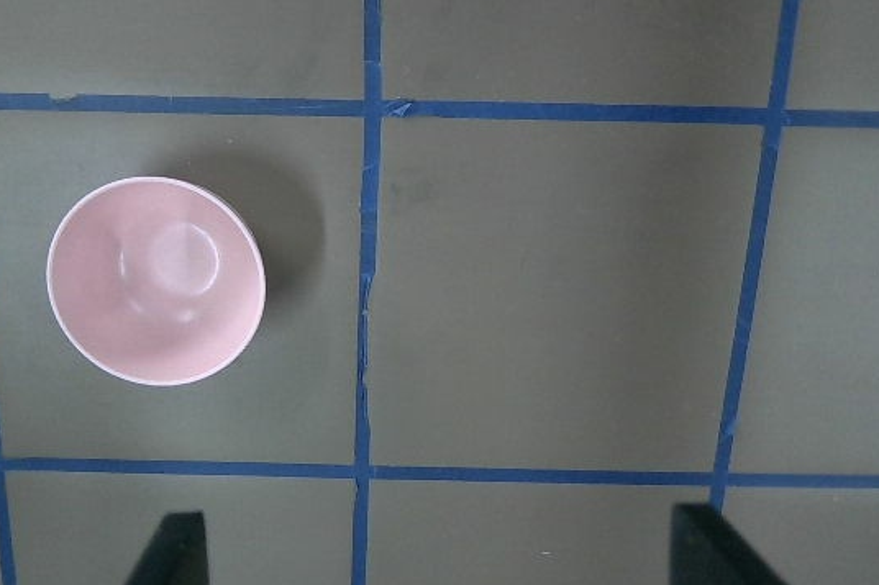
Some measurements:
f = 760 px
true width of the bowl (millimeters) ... 117
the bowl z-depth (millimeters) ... 463
